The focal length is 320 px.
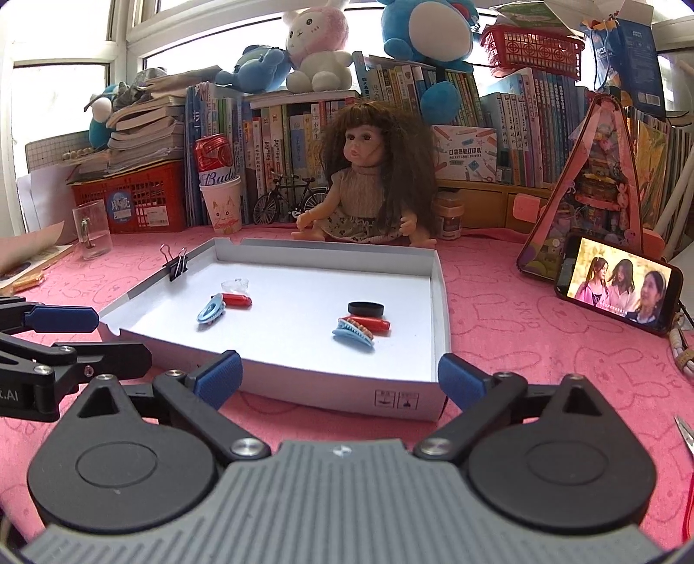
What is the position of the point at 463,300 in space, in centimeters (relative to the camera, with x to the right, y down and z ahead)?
(12.8, 2.5, 33.0)

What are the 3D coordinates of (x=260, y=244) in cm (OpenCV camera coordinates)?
(-10.9, -4.2, 41.6)

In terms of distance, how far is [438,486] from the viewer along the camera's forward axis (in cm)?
4.5

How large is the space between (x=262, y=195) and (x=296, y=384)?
0.489 metres

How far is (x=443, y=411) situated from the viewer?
0.598ft

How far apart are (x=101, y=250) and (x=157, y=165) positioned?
0.664ft

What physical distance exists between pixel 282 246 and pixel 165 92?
0.493 meters

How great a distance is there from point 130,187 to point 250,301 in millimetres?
519

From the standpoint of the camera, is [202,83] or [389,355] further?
[202,83]

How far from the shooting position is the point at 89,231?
1.513ft

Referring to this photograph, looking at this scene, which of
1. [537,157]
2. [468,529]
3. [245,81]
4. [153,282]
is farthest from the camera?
[245,81]

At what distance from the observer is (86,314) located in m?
0.171

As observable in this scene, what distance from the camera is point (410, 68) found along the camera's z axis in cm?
50.6

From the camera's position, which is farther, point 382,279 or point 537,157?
point 537,157

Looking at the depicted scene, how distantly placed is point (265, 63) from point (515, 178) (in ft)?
1.710

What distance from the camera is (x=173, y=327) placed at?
28.2 centimetres

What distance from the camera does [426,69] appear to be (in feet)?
1.651

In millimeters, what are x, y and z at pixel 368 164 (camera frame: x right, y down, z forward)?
(36, -166, 456)

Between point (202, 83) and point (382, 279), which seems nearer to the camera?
point (382, 279)

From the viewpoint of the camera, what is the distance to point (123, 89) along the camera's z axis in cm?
56.9

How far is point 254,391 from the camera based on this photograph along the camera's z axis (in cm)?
20.6

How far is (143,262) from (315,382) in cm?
41.4

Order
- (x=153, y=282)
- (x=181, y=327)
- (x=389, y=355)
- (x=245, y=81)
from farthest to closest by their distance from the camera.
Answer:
(x=245, y=81) → (x=153, y=282) → (x=181, y=327) → (x=389, y=355)
